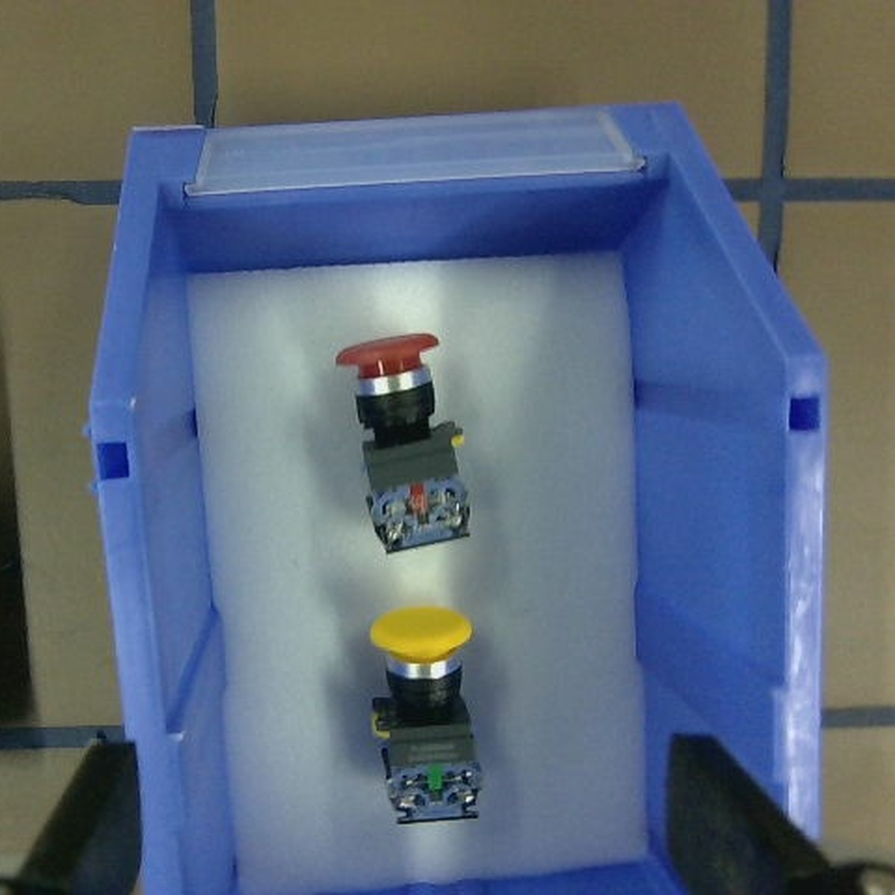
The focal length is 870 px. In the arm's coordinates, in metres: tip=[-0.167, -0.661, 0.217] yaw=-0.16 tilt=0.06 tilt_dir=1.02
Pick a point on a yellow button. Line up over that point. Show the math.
Yellow button: at (424, 634)
Spot straight below the gripper: (352, 561)
Error right in the image ≈ 0.026 m
Error up in the image ≈ -0.025 m
Image right, in the arm's axes = (cos(yaw), sin(yaw)) = (cos(-0.16), sin(-0.16)) = (0.987, -0.159)
Image up, in the arm's axes = (-sin(yaw), cos(yaw)) = (0.159, 0.987)
Move = error right × image right + error up × image up = 0.026 × (0.987, -0.159) + (-0.025) × (0.159, 0.987) = (0.022, -0.029) m
Goal = tip + move = (-0.167, -0.661) + (0.022, -0.029) = (-0.145, -0.690) m
Length of the move = √(0.022² + (-0.029)²) = 0.036 m
Lined up before the move (within 0.02 m)? 0.036 ≥ 0.02, so no
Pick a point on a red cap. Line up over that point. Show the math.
Red cap: at (390, 355)
Spot straight below the gripper: (352, 561)
Error right in the image ≈ 0.015 m
Error up in the image ≈ 0.083 m
Image right, in the arm's axes = (cos(yaw), sin(yaw)) = (cos(-0.16), sin(-0.16)) = (0.987, -0.159)
Image up, in the arm's axes = (-sin(yaw), cos(yaw)) = (0.159, 0.987)
Move = error right × image right + error up × image up = 0.015 × (0.987, -0.159) + 0.083 × (0.159, 0.987) = (0.028, 0.080) m
Goal = tip + move = (-0.167, -0.661) + (0.028, 0.080) = (-0.139, -0.581) m
Length of the move = √(0.028² + 0.080²) = 0.085 m
Lined up before the move (within 0.02 m)? 0.085 ≥ 0.02, so no
